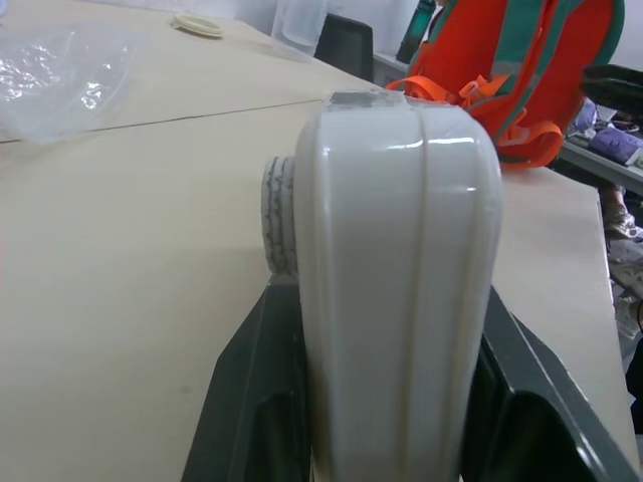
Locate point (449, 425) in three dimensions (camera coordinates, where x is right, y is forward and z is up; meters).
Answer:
(0.020, 0.060, -0.028)

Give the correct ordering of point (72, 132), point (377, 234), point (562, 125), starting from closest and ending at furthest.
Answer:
point (377, 234) → point (72, 132) → point (562, 125)

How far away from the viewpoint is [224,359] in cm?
6.2

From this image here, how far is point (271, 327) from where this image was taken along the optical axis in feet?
0.216

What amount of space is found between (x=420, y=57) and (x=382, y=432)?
0.646 meters

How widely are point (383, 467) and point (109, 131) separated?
0.251 metres

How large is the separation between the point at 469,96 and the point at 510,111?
4.7 cm

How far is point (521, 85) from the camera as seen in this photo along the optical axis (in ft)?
1.273

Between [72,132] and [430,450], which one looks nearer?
[430,450]

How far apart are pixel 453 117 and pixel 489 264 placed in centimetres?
2.4

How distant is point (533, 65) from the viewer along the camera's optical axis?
14.96 inches

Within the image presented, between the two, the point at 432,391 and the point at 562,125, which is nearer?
the point at 432,391

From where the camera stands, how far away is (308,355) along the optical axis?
0.203ft

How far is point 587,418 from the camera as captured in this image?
0.185ft

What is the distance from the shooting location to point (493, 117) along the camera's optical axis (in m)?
0.413

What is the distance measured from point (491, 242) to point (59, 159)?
0.225 meters

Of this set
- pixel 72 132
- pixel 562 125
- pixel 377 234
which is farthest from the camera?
pixel 562 125

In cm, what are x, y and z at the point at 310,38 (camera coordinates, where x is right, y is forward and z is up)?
(-2.0, 78.9, 41.0)

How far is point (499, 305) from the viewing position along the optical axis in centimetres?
7.0

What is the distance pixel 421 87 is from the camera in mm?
505

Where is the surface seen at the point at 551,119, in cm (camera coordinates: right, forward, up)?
(26.0, 44.2, 13.9)

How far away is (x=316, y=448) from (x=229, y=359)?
0.068 feet
